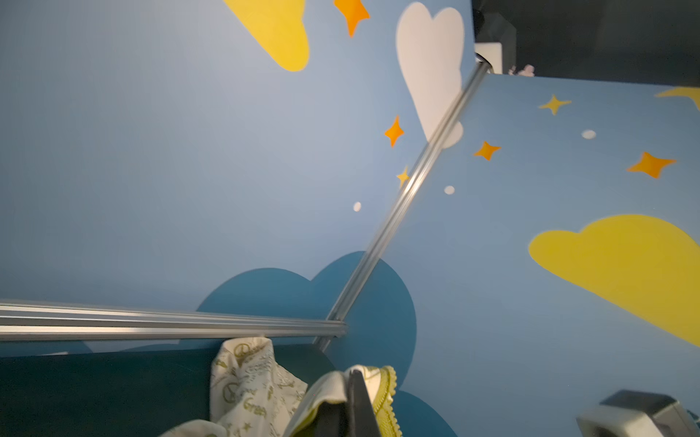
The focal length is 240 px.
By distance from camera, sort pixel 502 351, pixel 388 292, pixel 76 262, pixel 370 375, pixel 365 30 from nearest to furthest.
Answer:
pixel 370 375 → pixel 76 262 → pixel 365 30 → pixel 502 351 → pixel 388 292

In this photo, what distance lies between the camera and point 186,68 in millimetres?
294

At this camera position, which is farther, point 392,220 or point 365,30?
point 392,220

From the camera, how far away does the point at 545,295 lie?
1.712 ft

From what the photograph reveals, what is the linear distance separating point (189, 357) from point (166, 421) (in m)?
0.119

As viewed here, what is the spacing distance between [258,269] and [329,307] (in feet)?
0.992

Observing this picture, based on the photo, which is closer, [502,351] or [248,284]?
[248,284]

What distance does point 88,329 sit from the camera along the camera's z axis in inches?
11.78

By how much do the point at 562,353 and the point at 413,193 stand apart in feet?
1.551

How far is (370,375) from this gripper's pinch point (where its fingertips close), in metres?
0.014

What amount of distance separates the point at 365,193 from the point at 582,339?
0.524 metres

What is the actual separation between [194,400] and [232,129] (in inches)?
15.09

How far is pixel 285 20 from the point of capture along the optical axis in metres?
0.338

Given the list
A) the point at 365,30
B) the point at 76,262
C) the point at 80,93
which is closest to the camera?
the point at 80,93

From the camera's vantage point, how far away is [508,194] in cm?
60.2

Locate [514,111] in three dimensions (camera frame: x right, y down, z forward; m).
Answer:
(0.445, -0.315, 0.638)

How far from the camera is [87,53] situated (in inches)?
9.52

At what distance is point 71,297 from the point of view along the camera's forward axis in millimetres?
316

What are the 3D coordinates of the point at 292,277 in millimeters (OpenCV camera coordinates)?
(-121, 82, 578)

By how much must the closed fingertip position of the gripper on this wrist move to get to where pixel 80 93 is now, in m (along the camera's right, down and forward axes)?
(-0.267, -0.191, 0.155)

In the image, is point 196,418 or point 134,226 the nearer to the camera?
point 134,226

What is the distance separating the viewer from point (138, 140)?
294 mm

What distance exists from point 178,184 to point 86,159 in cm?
8.9

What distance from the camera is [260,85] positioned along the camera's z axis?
354 mm

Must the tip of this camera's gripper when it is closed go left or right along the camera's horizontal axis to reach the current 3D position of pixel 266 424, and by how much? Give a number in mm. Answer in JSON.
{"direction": "left", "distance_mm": 103}

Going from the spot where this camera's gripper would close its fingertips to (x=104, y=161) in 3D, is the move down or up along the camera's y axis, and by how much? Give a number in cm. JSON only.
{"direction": "up", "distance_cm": 13.7}

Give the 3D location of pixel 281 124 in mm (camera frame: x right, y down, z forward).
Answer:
(-102, -176, 400)
